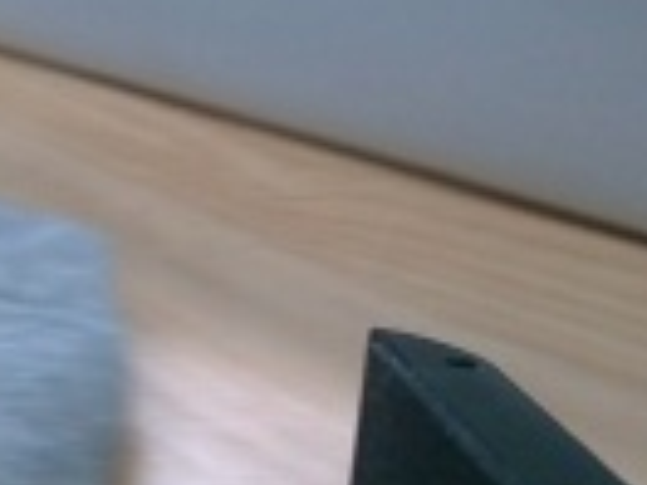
The spot at (556, 281) appears at a camera distance of 16.8 centimeters.
The spot at (262, 423) sits 14.8 centimeters from the camera.
Between the spot at (22, 325) and the spot at (566, 291), the distance is 8.0 centimeters.
The spot at (213, 413) lies at roughly 14.9 centimeters from the camera.
The camera sees the spot at (399, 80) at a depth of 16.8 centimeters.
The range from the camera to the spot at (22, 325) is 15.3 centimeters.
